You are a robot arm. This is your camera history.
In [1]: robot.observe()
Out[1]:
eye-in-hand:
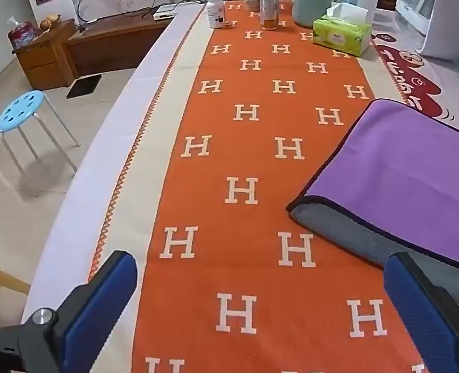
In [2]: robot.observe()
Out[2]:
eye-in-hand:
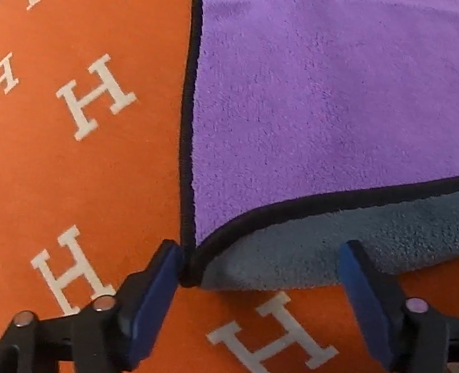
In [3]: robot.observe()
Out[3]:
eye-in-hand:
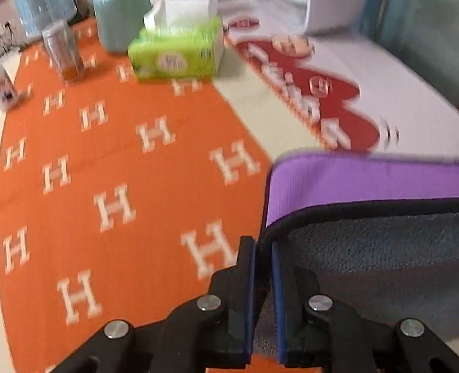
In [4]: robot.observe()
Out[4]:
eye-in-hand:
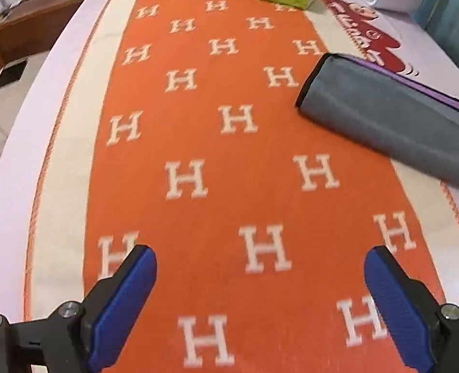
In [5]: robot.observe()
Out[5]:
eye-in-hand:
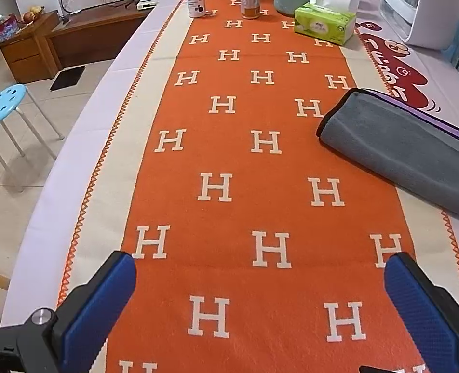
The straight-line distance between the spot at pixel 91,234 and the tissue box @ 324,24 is 638 millimeters.
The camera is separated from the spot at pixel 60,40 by 1912 millimeters.
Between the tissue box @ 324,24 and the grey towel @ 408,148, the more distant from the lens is the tissue box.
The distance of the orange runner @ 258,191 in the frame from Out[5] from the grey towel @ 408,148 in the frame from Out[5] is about 249 millimeters.
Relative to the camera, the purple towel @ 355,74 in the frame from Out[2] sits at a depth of 140 millimeters.
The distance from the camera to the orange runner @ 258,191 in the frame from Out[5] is 393 millimeters.
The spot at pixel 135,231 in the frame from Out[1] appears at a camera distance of 392 millimeters.
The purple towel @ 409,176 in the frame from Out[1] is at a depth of 392 millimeters.
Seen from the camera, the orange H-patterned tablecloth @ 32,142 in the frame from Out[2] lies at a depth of 164 millimeters.
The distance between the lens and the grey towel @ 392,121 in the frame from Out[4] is 358 millimeters.
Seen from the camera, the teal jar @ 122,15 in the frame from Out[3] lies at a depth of 427 millimeters.
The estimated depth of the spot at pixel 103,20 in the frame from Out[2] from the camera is 175 millimeters.
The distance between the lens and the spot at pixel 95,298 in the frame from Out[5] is 83 millimeters.
